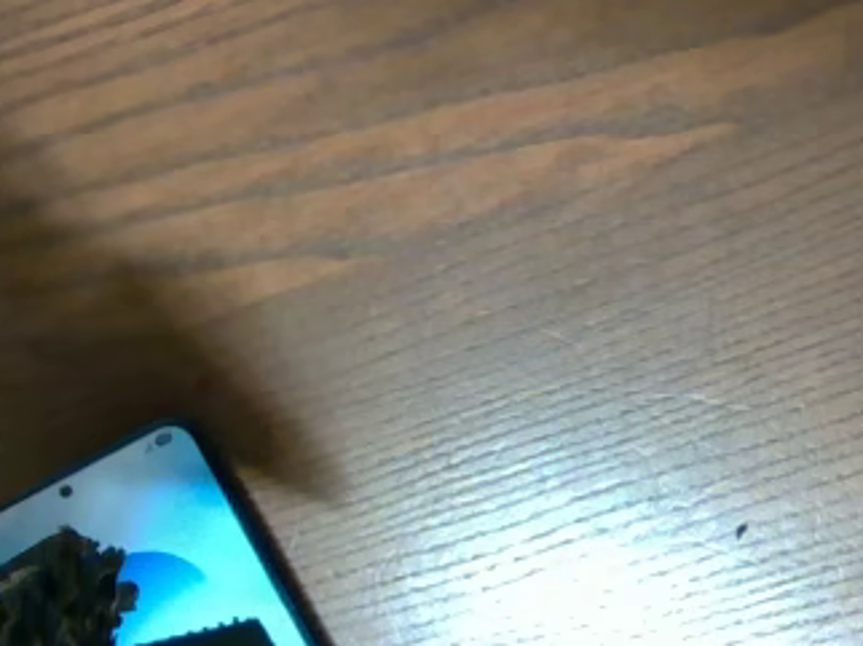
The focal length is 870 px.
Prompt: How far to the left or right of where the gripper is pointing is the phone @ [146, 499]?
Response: 10 centimetres to the left, roughly.

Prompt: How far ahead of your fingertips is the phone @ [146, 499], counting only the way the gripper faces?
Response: Around 11 centimetres forward.

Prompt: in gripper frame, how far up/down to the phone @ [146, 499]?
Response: It's 8 centimetres down.

